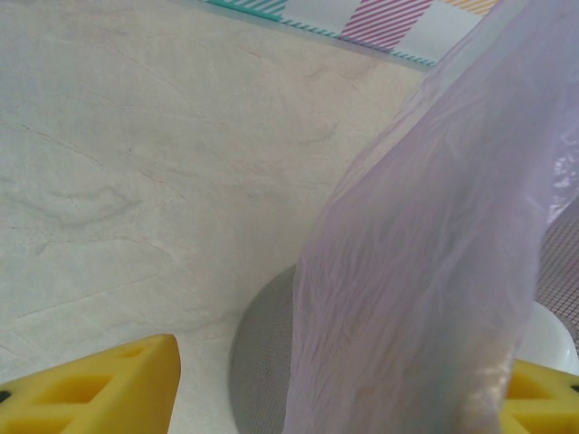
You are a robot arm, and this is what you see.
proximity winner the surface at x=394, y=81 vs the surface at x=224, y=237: The surface at x=224, y=237.
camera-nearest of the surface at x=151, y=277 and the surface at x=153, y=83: The surface at x=151, y=277.
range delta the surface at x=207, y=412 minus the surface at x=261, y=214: -6.7 centimeters.
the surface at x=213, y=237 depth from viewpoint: 33.5 centimeters.
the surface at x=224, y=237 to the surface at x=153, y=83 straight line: 17.2 centimeters.
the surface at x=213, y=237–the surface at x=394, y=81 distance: 33.5 centimeters.
